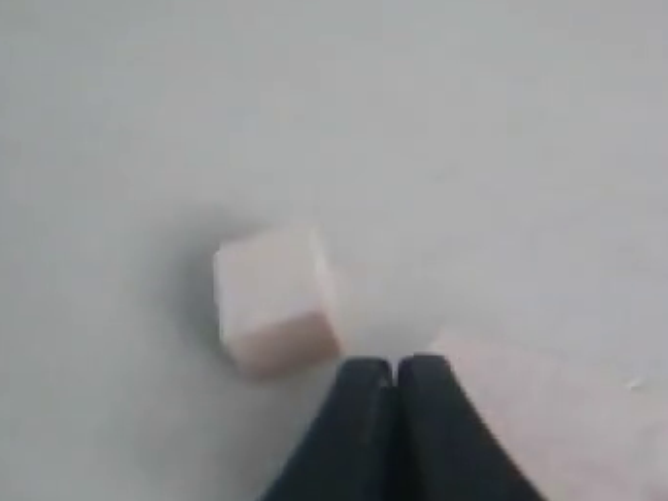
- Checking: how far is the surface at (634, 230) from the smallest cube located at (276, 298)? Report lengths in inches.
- Roughly 5.7 in.
